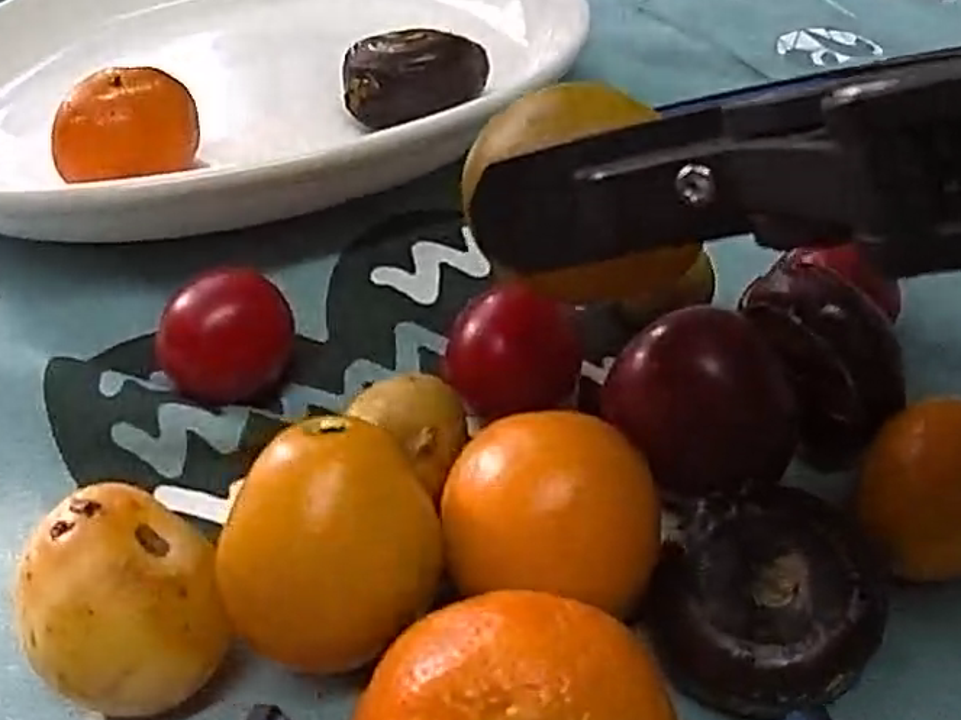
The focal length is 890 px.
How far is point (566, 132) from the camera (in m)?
0.134
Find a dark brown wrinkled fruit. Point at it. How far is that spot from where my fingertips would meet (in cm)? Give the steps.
Where the fingertips would meet: pixel (533, 719), depth ~ 13.1 cm
Dark brown wrinkled fruit: pixel (771, 591), depth ~ 14.6 cm
Forward = object depth - fingertip depth = 14.6 - 13.1 = 1.5 cm
Right of the fingertips ~ 4.0 cm
Down from the fingertips ~ -1.7 cm
Distance = sqrt(forward**2 + right**2 + down**2) = sqrt(1.5**2 + 4.0**2 + (-1.7)**2) = 4.6 cm
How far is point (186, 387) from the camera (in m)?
0.181
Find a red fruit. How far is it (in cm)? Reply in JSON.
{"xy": [225, 336], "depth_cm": 17.8}
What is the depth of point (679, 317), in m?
0.170
